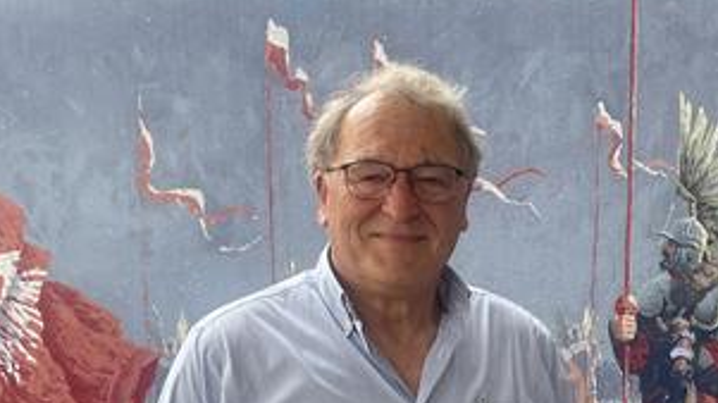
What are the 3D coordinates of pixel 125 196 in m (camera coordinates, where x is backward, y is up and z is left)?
(-2.68, 0.01, 0.41)

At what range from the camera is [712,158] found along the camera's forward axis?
2926mm

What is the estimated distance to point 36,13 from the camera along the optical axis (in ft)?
8.65

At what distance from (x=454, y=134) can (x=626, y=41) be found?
4.27 feet

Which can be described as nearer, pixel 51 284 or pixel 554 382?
pixel 554 382

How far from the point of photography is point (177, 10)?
2690 mm

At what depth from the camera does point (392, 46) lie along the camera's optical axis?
2.79 metres

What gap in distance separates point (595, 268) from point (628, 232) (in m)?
0.10

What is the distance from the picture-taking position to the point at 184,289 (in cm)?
272

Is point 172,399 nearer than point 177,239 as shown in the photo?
Yes

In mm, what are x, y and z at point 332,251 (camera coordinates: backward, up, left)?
(-1715, -56, 29)

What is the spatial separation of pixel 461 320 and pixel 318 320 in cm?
17

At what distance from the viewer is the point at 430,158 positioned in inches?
64.8

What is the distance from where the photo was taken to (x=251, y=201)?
2731 millimetres

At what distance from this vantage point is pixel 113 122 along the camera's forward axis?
268 centimetres

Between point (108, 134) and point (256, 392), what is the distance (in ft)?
3.65

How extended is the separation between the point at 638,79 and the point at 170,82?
0.88 metres

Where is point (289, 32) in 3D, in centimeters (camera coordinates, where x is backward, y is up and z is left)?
(-273, 30, 12)

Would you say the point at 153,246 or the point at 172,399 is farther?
the point at 153,246

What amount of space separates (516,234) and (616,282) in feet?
0.74

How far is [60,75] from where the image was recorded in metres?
2.65
